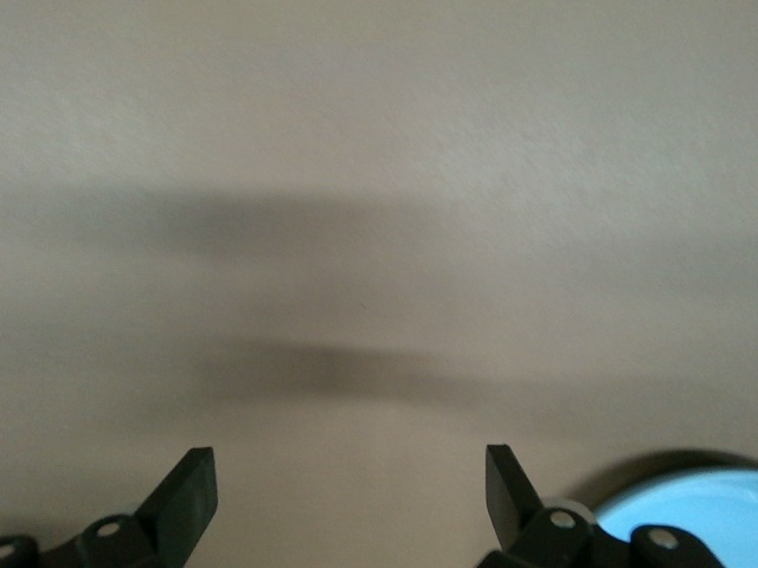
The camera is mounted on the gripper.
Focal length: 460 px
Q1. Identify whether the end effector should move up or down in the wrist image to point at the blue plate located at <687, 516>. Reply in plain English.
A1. Down, toward the blue plate located at <687, 516>.

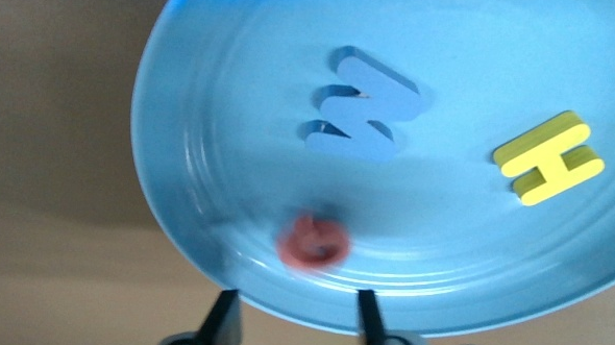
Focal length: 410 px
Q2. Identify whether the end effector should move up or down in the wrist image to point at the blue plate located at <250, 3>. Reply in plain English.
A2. Up, toward the blue plate located at <250, 3>.

